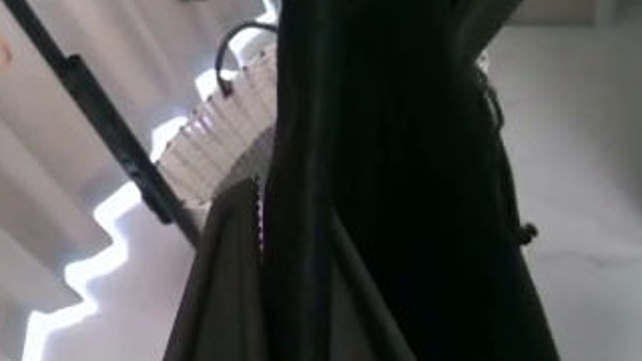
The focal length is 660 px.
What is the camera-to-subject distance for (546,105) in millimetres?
1479

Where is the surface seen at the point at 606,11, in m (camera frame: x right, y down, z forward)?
(0.607, -0.365, 1.563)

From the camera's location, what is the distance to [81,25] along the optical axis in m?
1.389

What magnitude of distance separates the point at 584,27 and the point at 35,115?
1226mm

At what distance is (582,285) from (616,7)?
714 mm

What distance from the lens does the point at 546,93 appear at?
1496 millimetres

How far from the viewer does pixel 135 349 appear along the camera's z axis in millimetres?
1319

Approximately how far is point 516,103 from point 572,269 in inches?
16.46

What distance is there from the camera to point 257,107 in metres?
1.142

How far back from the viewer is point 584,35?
158.4 cm

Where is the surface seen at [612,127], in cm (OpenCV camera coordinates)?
(56.4, -10.1, 140.9)

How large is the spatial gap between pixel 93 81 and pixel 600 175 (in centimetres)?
99.4

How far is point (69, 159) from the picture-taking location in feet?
4.604

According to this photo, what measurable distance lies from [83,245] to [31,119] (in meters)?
0.329

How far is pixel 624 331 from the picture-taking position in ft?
3.719

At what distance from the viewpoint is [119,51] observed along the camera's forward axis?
4.910 feet

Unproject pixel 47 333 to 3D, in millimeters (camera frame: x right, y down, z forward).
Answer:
(-610, 343, 1371)
